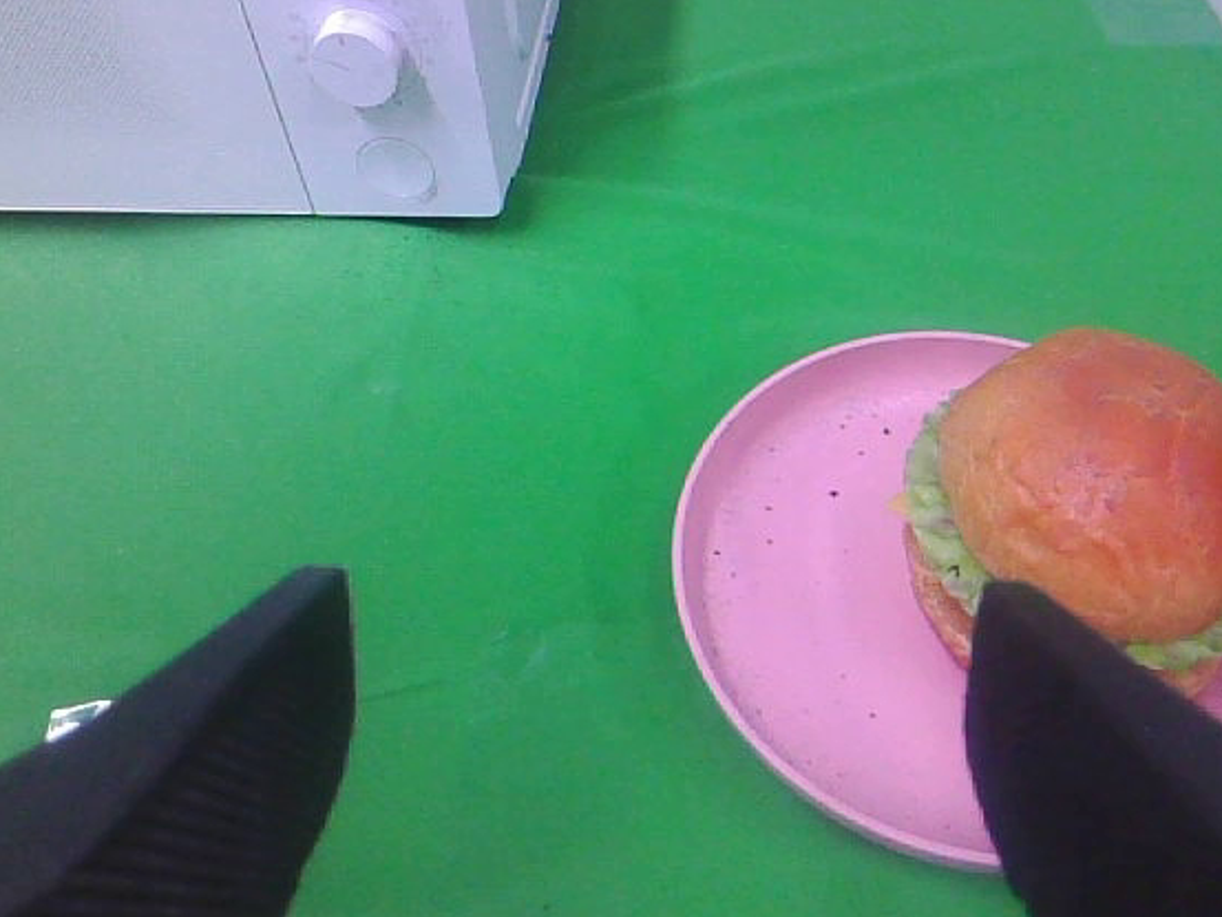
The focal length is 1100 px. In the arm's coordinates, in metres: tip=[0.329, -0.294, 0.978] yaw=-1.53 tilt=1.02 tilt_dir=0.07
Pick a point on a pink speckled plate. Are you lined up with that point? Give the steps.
Pink speckled plate: at (812, 549)
Spot straight below the gripper: below the picture
Error right in the picture ≈ 0.049 m
Error up in the picture ≈ 0.149 m
Picture right, in the arm's axes = (cos(yaw), sin(yaw)) = (cos(-1.53), sin(-1.53)) = (0.041, -0.999)
Picture up, in the arm's axes = (-sin(yaw), cos(yaw)) = (0.999, 0.041)
Move = error right * picture right + error up * picture up = 0.049 * (0.041, -0.999) + 0.149 * (0.999, 0.041) = (0.151, -0.043) m
New position = tip + move = (0.329, -0.294) + (0.151, -0.043) = (0.480, -0.337) m
Distance to move = sqrt(0.151^2 + (-0.043)^2) = 0.157 m
Lined up (within 0.02 m)? 0.157 >= 0.02, so no
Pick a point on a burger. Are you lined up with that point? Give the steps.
Burger: at (1108, 478)
Spot straight below the gripper: below the picture
Error right in the picture ≈ 0.117 m
Error up in the picture ≈ 0.109 m
Picture right, in the arm's axes = (cos(yaw), sin(yaw)) = (cos(-1.53), sin(-1.53)) = (0.041, -0.999)
Picture up, in the arm's axes = (-sin(yaw), cos(yaw)) = (0.999, 0.041)
Move = error right * picture right + error up * picture up = 0.117 * (0.041, -0.999) + 0.109 * (0.999, 0.041) = (0.114, -0.112) m
New position = tip + move = (0.329, -0.294) + (0.114, -0.112) = (0.443, -0.406) m
Distance to move = sqrt(0.114^2 + (-0.112)^2) = 0.160 m
Lined up (within 0.02 m)? 0.160 >= 0.02, so no
